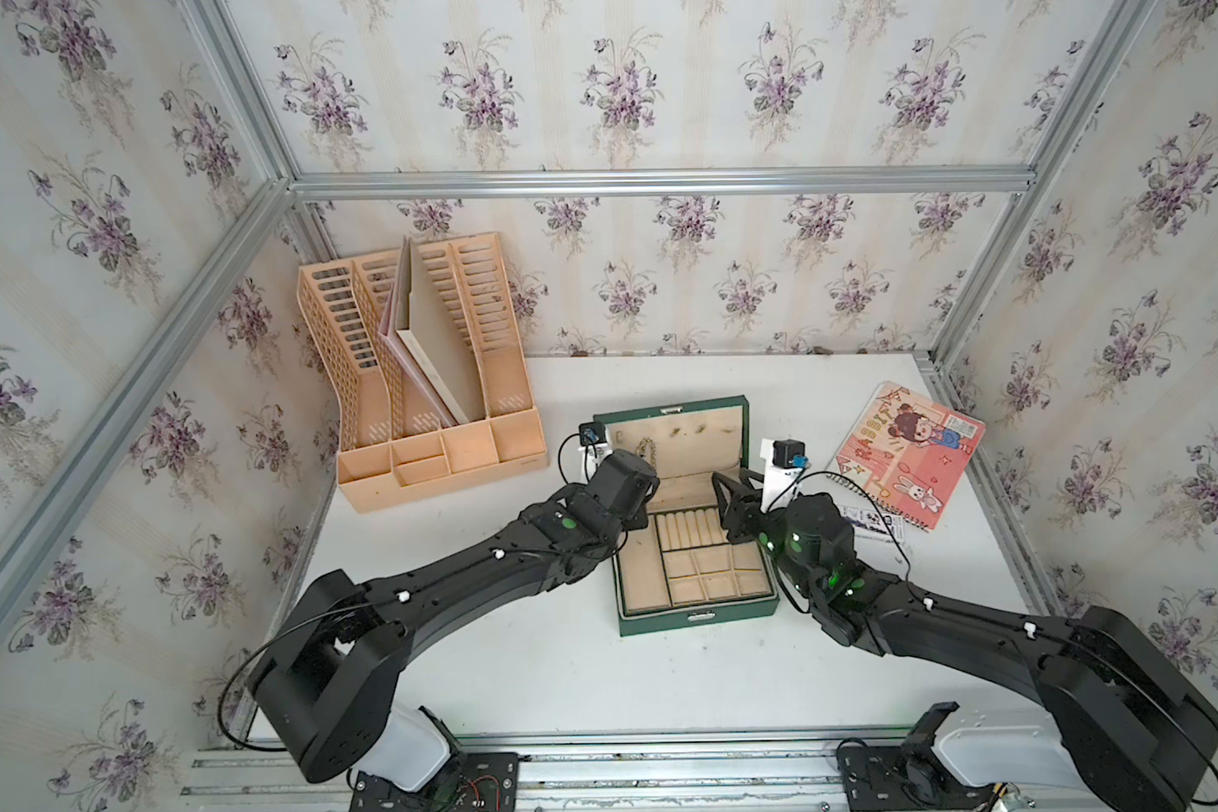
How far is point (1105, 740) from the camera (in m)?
0.421
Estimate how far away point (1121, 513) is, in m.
0.852
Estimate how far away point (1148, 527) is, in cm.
80.4
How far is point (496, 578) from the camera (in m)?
0.525
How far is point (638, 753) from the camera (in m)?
0.780
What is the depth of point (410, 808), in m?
0.676
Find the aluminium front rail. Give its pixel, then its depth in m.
(728, 786), 0.760 m
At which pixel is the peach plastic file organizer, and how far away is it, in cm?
(414, 355), 87.6 cm
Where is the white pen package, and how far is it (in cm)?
(869, 525), 97.0 cm
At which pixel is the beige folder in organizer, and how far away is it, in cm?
(433, 332), 102.9 cm
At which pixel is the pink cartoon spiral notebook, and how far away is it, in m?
(907, 454), 1.073 m
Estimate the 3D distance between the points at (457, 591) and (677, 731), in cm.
46.1
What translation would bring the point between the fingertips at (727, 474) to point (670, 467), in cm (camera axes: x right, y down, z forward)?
-7.4, -0.1, 8.3
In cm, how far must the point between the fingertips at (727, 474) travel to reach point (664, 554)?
16.1
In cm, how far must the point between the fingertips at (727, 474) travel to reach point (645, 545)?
18.2
